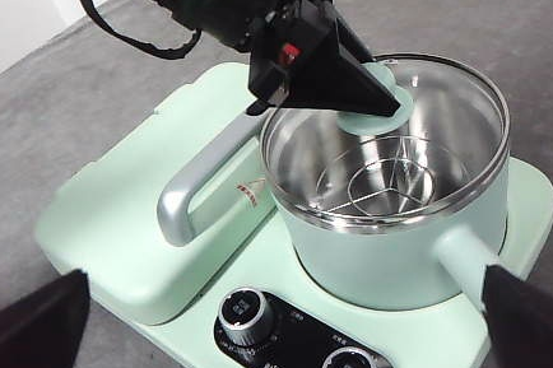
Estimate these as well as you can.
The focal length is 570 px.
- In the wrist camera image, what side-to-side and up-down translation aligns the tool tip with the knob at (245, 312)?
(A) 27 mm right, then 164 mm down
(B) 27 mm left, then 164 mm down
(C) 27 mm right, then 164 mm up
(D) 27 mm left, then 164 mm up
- (B) 27 mm left, then 164 mm down
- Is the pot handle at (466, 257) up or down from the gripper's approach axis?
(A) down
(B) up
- (A) down
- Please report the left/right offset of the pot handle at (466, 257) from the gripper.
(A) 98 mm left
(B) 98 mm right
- (B) 98 mm right
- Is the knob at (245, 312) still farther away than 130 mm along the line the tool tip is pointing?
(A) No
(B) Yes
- (B) Yes
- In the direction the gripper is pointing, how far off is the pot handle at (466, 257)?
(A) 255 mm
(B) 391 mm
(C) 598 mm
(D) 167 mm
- (D) 167 mm
